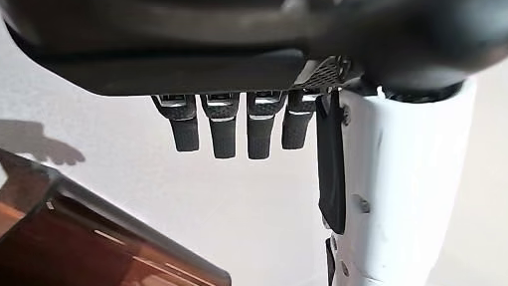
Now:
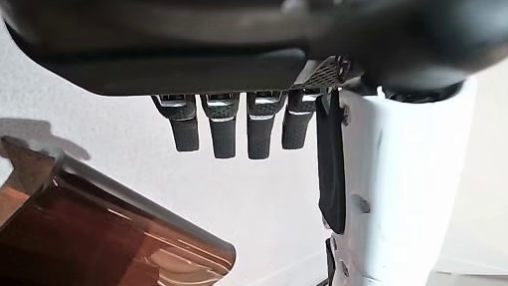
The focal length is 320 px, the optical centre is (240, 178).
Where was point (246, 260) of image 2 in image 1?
[237, 284]
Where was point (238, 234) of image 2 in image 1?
[231, 257]
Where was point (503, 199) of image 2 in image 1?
[496, 231]
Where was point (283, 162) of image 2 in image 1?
[279, 185]
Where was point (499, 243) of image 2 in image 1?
[492, 276]
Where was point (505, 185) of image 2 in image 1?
[498, 218]
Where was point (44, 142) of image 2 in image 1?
[38, 155]
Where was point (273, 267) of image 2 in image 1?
out of view
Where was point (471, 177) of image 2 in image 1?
[464, 208]
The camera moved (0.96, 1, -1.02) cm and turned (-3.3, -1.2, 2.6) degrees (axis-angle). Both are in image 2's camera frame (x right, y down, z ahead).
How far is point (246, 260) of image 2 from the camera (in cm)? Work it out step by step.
Match in image 1: (237, 284)
Lens distortion: small
Without the rotation = (237, 284) rotated by (3.3, 1.2, -2.6) degrees = (248, 264)
Shift in y = 264 - 260 = 4 px, too small to triangulate
Depth ≈ 104.6 cm
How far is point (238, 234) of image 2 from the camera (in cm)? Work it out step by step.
Match in image 1: (231, 257)
Lens distortion: small
Without the rotation = (231, 257) rotated by (3.3, 1.2, -2.6) degrees = (241, 238)
Shift in y = 238 - 234 = 4 px, too small to triangulate
Depth ≈ 101.9 cm
